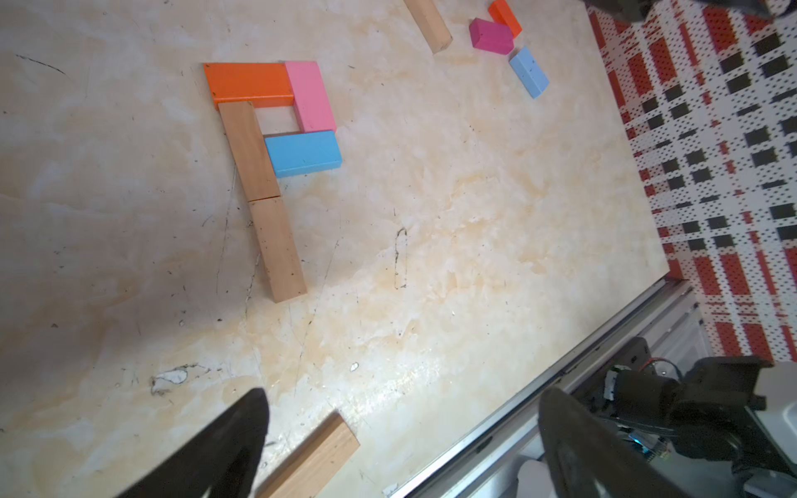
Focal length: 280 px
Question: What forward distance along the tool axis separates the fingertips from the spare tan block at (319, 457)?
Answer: That'd be 0.057 m.

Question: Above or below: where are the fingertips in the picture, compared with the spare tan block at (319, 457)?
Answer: The fingertips appear above the spare tan block at (319, 457) in the picture.

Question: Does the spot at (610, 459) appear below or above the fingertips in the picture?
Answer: The spot at (610, 459) appears below the fingertips in the picture.

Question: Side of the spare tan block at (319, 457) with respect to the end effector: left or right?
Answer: Left, as far as I can tell.

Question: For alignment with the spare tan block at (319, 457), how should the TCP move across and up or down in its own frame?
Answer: It's 0.062 m left and 0.138 m down.

